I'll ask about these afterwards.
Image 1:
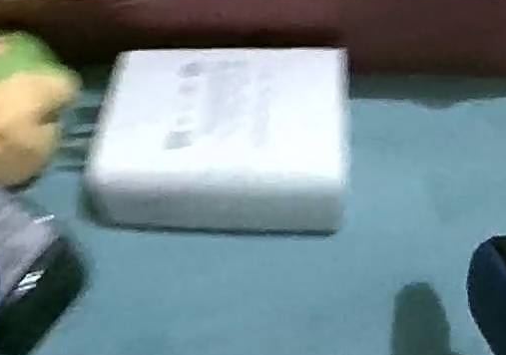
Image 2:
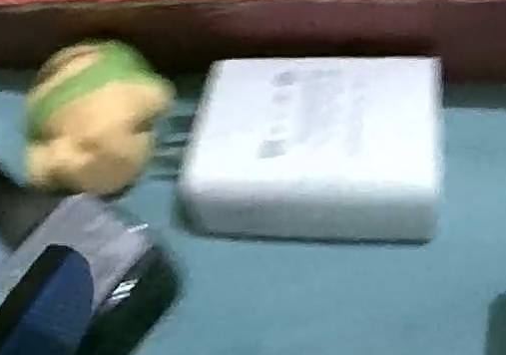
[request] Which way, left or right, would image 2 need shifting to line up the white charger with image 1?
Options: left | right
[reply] left
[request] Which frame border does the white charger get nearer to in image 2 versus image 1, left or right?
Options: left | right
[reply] right
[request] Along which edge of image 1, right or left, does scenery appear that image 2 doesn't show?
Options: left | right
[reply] right
